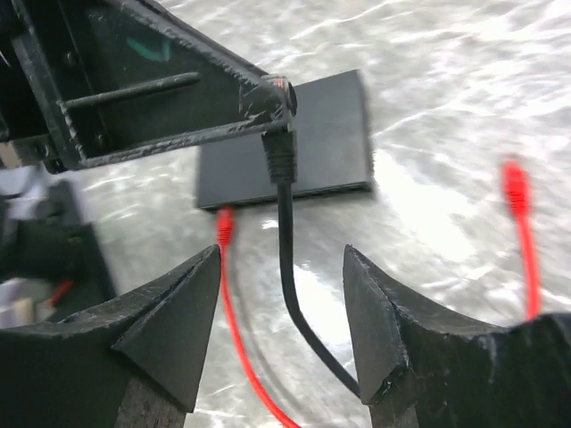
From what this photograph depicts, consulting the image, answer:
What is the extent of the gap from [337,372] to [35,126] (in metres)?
0.224

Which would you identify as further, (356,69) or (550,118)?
(356,69)

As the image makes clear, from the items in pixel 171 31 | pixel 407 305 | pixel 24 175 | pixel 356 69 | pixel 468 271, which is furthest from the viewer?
pixel 24 175

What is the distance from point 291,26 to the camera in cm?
36.2

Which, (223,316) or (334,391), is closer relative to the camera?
(334,391)

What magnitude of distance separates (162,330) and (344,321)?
202 millimetres

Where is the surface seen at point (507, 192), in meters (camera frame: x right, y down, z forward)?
(0.148, -0.014, 0.240)

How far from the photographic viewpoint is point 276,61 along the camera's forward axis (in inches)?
14.10

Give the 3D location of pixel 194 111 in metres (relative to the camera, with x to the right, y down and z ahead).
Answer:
(-0.039, -0.040, 0.138)

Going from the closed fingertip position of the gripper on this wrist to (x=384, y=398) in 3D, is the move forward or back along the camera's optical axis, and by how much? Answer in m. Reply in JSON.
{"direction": "back", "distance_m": 0.066}

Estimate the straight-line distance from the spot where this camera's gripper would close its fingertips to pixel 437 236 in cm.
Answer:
15.4

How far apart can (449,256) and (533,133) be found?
0.106m

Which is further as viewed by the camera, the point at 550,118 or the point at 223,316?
the point at 223,316

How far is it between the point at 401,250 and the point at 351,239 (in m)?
0.040

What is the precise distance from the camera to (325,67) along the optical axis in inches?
13.07

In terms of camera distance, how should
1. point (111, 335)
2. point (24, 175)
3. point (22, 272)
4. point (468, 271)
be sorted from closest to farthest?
point (111, 335) < point (468, 271) < point (22, 272) < point (24, 175)

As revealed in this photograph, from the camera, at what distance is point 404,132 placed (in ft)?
0.934

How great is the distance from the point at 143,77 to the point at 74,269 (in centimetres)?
32.7

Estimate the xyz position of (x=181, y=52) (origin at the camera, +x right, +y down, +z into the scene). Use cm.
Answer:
(-4.1, -5.9, 12.9)

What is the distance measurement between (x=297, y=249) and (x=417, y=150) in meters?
0.126

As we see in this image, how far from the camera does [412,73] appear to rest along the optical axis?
29.5 centimetres

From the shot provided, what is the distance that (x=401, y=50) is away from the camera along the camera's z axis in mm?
304

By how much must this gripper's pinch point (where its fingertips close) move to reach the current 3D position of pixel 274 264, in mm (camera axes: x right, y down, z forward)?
(-10, 26, 152)

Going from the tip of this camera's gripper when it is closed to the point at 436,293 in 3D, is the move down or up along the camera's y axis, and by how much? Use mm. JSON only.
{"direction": "down", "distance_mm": 39}

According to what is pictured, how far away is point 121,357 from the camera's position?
2.60 inches

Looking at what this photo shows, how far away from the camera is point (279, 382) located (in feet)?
0.900

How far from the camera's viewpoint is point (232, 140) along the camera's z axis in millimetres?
323
